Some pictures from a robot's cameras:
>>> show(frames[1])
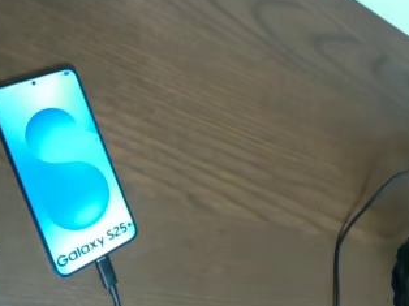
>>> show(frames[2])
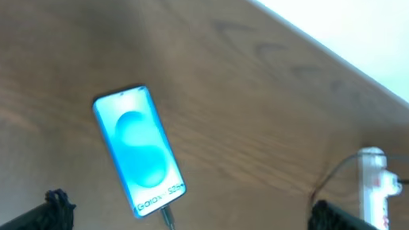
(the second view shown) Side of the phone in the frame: left.
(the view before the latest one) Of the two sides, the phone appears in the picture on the left.
